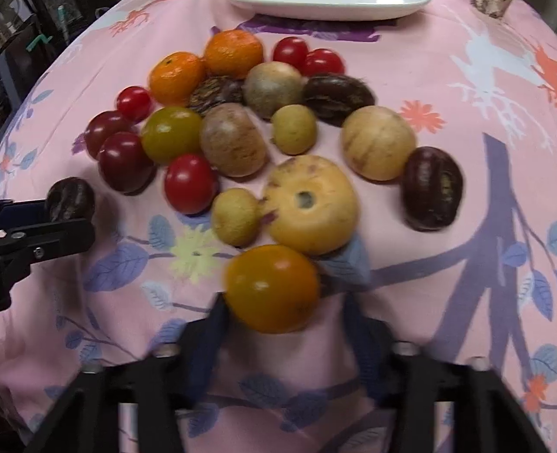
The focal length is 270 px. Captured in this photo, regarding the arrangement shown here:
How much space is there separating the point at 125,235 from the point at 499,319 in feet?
0.761

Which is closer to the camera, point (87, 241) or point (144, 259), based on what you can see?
point (87, 241)

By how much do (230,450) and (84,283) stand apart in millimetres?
137

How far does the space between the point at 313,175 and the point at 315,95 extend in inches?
2.37

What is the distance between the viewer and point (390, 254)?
0.420 ft

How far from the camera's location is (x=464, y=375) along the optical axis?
6.1cm

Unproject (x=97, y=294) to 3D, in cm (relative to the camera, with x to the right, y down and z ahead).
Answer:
(-11.5, 4.2, 13.7)

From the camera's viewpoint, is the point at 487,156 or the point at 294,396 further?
the point at 487,156

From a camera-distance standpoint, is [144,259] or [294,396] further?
[144,259]

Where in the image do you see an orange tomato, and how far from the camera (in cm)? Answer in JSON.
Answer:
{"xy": [272, 288], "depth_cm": 9.9}

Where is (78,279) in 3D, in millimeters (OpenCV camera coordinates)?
(-138, 35, 144)

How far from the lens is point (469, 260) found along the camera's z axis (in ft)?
0.394

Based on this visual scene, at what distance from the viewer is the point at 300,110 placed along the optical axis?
0.460ft

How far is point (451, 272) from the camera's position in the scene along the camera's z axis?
0.120 meters

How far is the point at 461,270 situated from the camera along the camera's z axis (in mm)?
119

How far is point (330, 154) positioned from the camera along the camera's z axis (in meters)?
0.151

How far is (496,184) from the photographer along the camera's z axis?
131mm

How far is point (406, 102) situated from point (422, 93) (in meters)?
0.022
